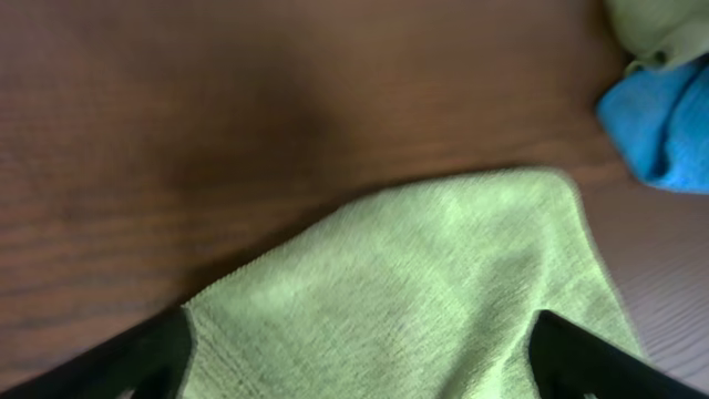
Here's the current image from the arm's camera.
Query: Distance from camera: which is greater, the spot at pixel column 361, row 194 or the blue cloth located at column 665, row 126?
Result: the blue cloth located at column 665, row 126
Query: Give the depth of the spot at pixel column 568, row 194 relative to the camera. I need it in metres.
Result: 0.290 m
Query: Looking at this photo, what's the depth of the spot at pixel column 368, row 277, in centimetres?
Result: 22.1 cm
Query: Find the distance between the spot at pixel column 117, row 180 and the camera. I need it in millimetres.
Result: 189 mm
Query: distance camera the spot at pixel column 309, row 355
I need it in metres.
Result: 0.201 m
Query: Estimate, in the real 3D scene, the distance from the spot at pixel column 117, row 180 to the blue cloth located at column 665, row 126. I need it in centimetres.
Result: 44.4 cm
